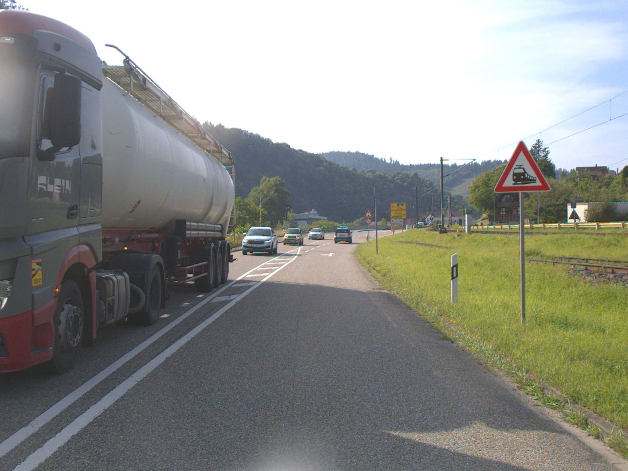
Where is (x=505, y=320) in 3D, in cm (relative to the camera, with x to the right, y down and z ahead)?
(275, 115, 928)

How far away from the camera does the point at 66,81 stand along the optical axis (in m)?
6.78

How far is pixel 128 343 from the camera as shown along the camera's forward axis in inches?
337

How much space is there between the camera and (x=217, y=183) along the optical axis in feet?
55.6

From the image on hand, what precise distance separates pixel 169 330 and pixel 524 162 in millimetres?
5849

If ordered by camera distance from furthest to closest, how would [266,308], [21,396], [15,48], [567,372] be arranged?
[266,308] → [15,48] → [567,372] → [21,396]

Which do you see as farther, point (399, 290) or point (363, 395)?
point (399, 290)

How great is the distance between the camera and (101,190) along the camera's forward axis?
7762 millimetres

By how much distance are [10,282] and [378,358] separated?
4.16m

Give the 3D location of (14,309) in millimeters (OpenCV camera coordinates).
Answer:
(-2961, 695, 6396)

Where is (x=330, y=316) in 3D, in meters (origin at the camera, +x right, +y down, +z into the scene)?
(0.30, 1.39, 11.62)

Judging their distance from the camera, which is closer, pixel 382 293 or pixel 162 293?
pixel 162 293

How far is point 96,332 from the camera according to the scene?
768cm

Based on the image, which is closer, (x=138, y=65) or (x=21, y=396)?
(x=21, y=396)

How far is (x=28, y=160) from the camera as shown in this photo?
645 centimetres

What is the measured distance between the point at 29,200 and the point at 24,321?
1.22m

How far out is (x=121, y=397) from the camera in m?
5.85

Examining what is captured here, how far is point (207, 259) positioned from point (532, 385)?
33.7 ft

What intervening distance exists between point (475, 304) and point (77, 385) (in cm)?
707

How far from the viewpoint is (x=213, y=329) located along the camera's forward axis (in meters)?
9.94

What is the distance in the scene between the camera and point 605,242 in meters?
25.0

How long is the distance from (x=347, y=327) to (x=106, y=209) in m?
4.24

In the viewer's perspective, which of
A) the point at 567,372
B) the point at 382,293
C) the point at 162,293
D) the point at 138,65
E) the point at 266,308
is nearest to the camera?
the point at 567,372
